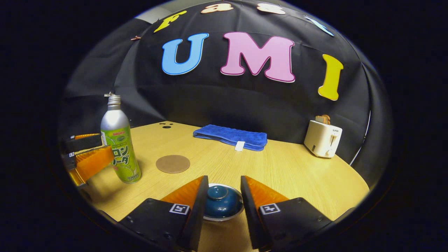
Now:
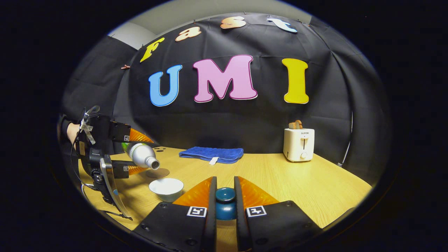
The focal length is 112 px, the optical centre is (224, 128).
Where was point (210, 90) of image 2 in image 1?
[243, 63]
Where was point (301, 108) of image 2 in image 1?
[329, 104]
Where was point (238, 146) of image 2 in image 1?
[261, 130]
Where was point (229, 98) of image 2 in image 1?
[264, 77]
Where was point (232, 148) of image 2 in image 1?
[254, 131]
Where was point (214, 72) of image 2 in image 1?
[249, 46]
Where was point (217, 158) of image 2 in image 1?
[243, 143]
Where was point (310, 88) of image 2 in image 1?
[341, 88]
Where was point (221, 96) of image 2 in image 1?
[254, 72]
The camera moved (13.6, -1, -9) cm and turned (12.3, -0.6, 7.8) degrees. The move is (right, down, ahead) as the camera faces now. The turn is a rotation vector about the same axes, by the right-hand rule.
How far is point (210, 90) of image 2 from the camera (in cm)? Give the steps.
Same point in image 1: (243, 63)
Lens distortion: too large to triangulate
Depth by eye ≈ 63.1 cm
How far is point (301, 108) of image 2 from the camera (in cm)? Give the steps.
Same point in image 1: (329, 104)
Lens distortion: too large to triangulate
Depth by eye ≈ 52.4 cm
